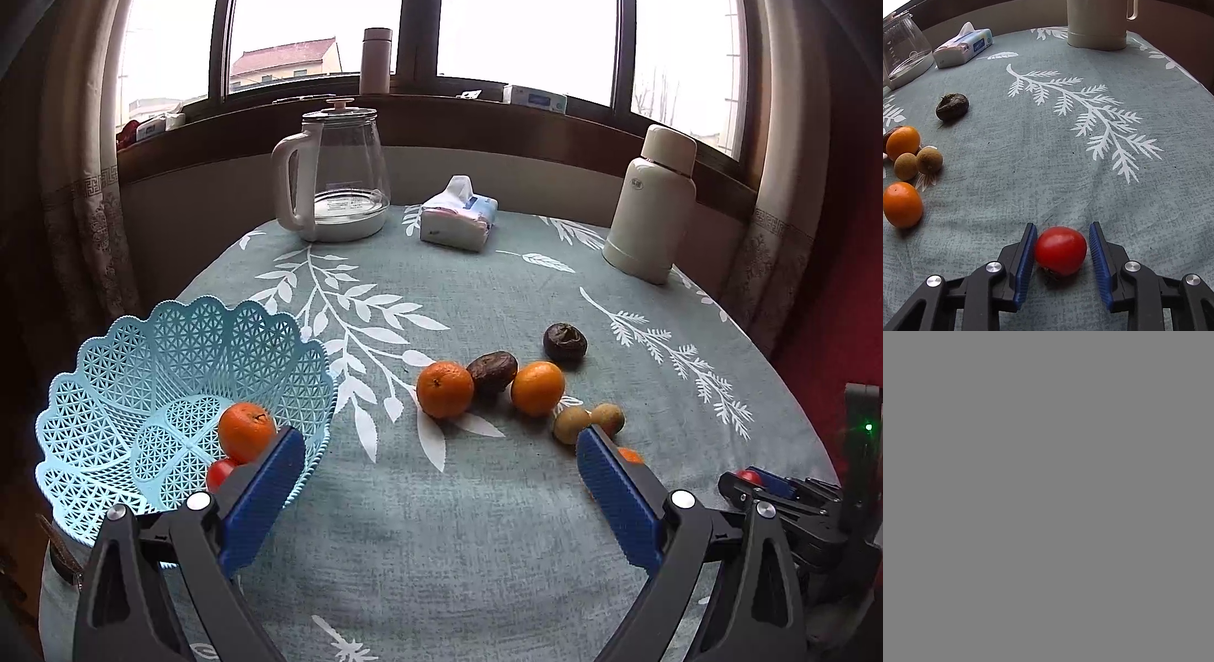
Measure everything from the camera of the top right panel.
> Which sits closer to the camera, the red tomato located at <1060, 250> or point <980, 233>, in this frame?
The red tomato located at <1060, 250>
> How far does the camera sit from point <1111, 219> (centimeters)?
12.6 centimeters
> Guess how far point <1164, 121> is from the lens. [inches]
7.2 inches
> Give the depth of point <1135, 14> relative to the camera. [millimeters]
325 millimeters
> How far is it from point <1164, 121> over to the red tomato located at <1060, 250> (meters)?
0.169 meters
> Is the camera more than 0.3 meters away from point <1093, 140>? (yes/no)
No
